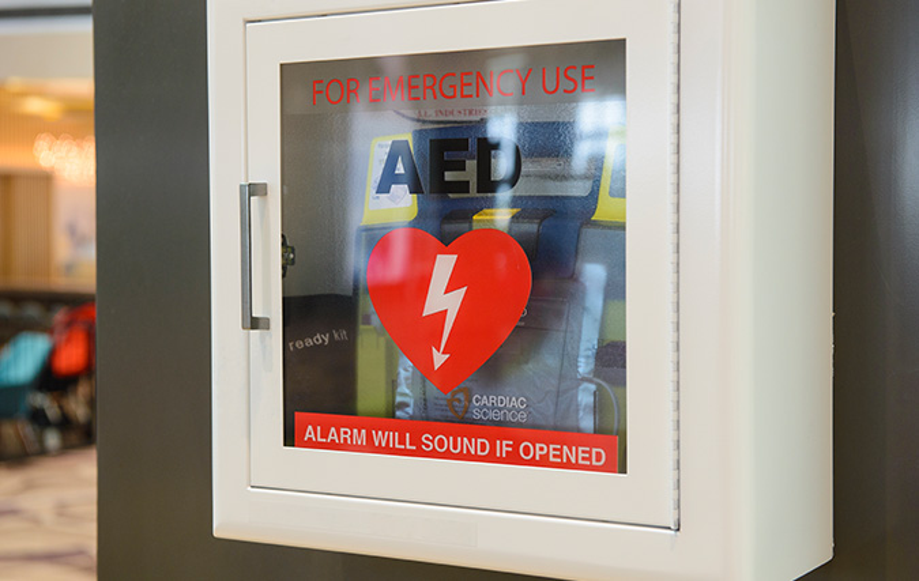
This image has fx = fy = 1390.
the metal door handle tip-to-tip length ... 0.106 m
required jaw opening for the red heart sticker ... 0.111 m
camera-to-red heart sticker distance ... 0.975 m
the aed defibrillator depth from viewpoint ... 0.952 m
